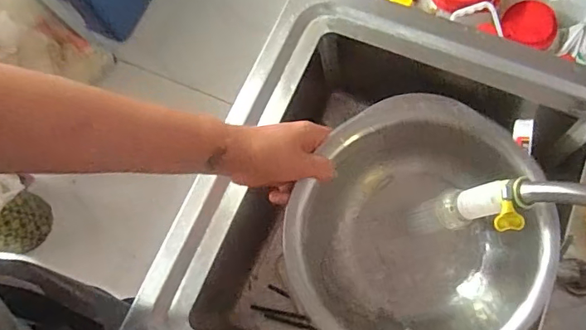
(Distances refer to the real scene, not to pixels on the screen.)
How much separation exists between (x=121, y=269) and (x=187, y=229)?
1.183 meters

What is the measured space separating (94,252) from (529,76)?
1.485 metres

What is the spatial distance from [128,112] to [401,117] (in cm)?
26.7

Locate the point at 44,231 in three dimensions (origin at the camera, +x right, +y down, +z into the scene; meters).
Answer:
(-0.693, 0.194, 1.505)

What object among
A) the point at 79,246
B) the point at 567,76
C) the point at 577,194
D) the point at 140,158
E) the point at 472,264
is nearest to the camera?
the point at 577,194

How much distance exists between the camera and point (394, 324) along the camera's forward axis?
530 mm

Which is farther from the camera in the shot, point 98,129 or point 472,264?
point 472,264

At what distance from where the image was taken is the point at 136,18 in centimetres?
165.2

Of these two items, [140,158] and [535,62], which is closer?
[140,158]

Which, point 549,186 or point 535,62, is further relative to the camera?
point 535,62

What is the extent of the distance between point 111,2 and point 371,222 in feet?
4.213

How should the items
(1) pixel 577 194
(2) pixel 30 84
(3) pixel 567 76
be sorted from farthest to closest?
(3) pixel 567 76
(2) pixel 30 84
(1) pixel 577 194

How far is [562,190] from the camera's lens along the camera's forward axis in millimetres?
364

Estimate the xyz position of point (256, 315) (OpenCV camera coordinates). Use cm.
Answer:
(-5.5, 24.4, 79.7)

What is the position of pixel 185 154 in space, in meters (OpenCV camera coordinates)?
(-0.096, -0.008, 0.469)

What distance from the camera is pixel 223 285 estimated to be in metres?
0.854

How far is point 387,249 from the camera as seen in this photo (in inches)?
22.87

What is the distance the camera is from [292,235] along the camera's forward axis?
509mm

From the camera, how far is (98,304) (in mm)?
693

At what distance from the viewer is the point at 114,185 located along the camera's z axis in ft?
5.389

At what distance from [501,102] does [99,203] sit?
1.341 meters

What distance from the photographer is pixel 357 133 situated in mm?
525

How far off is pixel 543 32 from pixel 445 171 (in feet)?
1.866
